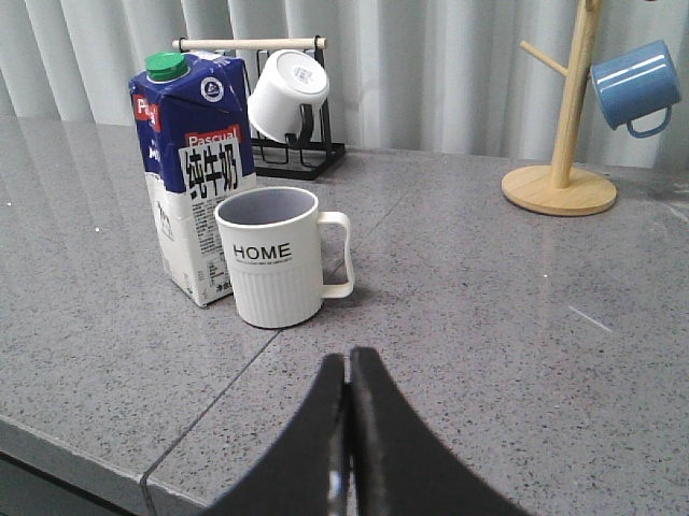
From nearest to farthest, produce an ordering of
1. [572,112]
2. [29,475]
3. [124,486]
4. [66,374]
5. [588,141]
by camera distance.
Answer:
[124,486], [29,475], [66,374], [572,112], [588,141]

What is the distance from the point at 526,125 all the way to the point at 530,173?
0.133 m

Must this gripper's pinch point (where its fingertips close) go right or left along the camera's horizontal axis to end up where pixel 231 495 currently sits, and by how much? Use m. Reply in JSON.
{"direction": "left", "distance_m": 0.016}

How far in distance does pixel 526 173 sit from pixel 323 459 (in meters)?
0.662

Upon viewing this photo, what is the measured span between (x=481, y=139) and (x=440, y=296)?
1.404ft

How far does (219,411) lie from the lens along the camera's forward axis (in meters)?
0.361

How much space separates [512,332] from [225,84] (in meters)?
0.298

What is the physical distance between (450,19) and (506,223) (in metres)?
0.330

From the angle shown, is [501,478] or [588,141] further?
[588,141]

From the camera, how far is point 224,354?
0.413 m

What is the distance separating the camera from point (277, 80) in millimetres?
647

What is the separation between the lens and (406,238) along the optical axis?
571 millimetres

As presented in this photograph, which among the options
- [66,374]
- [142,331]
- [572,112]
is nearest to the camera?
[66,374]

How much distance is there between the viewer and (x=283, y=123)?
69.0 cm

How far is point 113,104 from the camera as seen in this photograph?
3.594ft

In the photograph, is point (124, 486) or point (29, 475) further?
point (29, 475)

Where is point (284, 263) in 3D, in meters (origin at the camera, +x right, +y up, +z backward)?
(-0.044, -0.014, -0.407)

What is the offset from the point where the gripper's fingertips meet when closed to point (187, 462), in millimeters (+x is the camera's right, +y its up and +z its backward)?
(-96, -100, -208)

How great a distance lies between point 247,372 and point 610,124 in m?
0.454

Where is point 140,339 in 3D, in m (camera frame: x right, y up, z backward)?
(-0.165, -0.077, -0.437)

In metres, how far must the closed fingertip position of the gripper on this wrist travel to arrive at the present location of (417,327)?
0.322

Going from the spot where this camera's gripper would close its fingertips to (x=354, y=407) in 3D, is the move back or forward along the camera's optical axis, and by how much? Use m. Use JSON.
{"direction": "back", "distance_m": 0.024}

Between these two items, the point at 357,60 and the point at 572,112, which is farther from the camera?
the point at 357,60

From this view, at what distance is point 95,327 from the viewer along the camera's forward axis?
45.5 cm

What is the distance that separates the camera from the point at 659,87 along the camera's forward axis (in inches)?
20.96

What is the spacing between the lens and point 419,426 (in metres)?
0.082

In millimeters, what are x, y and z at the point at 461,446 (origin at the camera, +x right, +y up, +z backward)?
(73, -123, -325)
